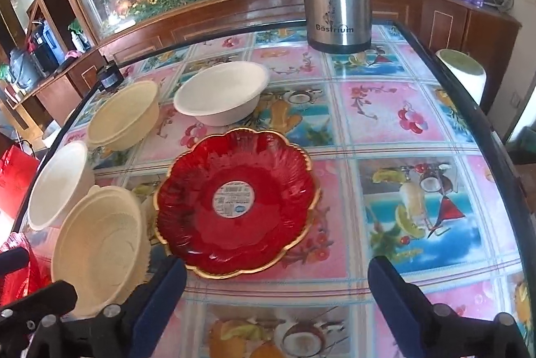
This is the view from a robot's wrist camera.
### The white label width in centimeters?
4 cm.

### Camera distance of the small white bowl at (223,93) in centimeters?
36 cm.

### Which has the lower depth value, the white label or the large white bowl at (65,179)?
The white label.

